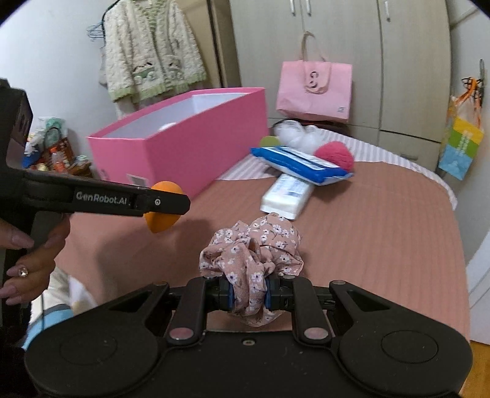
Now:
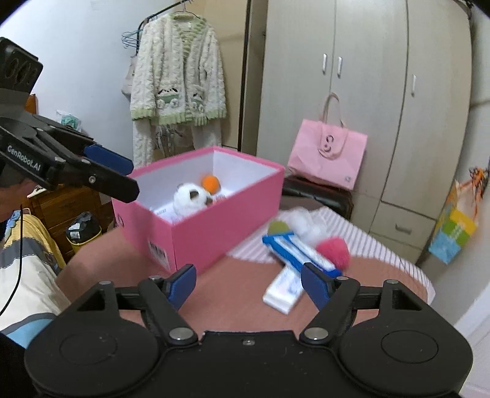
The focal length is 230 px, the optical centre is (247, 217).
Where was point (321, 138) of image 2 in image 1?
[305, 75]
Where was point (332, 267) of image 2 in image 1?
[335, 166]
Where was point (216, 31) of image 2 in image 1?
[178, 2]
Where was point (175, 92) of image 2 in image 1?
[150, 65]
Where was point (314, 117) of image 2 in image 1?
[294, 58]
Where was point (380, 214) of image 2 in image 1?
[383, 144]
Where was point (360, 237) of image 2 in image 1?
[362, 146]
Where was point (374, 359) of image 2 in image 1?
on the gripper
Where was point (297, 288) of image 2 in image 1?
[300, 190]
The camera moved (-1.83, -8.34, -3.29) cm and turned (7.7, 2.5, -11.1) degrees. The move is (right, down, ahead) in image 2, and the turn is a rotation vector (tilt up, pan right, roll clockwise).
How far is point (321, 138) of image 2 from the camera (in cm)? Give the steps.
Same point in image 1: (305, 75)
Lens distortion: too large to triangulate
Depth by eye ≈ 93.9 cm
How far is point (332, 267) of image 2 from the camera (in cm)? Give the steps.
Same point in image 1: (335, 166)
Lens distortion: too large to triangulate
Depth by eye ≈ 32.5 cm
